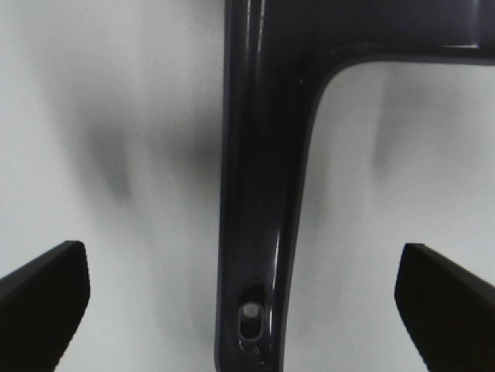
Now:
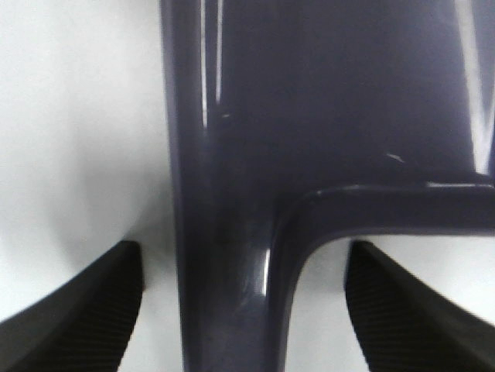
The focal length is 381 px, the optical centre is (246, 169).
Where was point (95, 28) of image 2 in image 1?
out of view
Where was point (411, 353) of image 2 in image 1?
on the gripper
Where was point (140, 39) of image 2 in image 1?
out of view
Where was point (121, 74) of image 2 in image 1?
out of view
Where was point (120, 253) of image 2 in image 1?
on the gripper
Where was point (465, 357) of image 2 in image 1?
on the gripper
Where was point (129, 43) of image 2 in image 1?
out of view
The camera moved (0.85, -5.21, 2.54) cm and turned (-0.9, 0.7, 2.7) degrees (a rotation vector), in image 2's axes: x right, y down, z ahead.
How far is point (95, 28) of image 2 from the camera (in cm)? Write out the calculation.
Same point in image 1: out of view, so can't triangulate
Estimated depth ≈ 9.3 cm
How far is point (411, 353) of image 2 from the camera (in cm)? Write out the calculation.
Same point in image 1: it moves with the camera, so can't triangulate
Estimated depth ≈ 8.2 cm
